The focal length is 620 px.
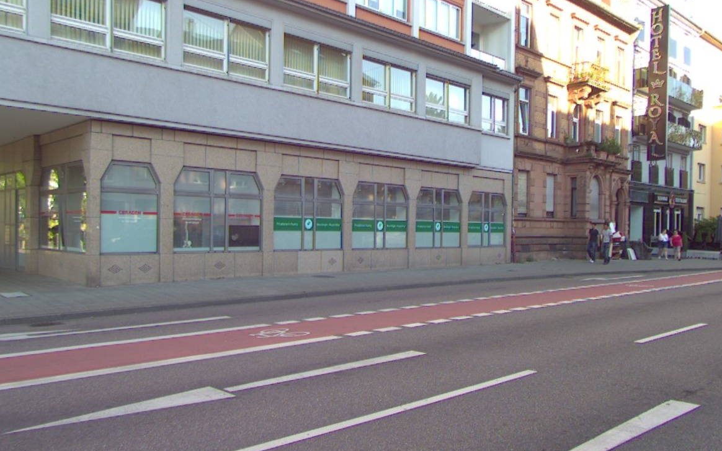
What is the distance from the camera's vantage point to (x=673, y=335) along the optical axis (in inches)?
370

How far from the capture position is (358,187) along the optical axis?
71.8 feet

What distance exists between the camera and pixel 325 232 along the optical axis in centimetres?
2028

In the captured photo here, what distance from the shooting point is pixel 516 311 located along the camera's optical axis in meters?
12.3

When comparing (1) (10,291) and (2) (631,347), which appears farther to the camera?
(1) (10,291)

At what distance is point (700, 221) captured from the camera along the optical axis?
152ft

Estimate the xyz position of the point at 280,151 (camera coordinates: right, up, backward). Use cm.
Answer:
(-248, 216, -1871)

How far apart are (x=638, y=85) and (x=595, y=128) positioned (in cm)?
619

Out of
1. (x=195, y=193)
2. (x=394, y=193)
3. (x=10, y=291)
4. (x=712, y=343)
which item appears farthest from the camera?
(x=394, y=193)

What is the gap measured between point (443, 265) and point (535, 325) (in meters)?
13.3

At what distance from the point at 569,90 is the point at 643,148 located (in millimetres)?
9767

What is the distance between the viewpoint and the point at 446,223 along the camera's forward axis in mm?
24919

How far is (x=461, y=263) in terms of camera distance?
25.3 metres

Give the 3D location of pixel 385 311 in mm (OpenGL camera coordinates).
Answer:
(454, -1620, -12065)

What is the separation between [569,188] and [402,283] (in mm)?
17294

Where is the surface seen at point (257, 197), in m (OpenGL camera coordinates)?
(-3.10, 0.80, -18.26)

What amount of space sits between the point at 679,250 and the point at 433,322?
29.1m

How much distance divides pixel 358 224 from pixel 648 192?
992 inches

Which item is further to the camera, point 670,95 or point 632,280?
point 670,95

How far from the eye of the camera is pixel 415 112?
22619 mm

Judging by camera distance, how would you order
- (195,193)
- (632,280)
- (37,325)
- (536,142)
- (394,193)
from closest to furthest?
(37,325), (195,193), (632,280), (394,193), (536,142)

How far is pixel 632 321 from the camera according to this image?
11044mm

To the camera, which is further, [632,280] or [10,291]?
[632,280]
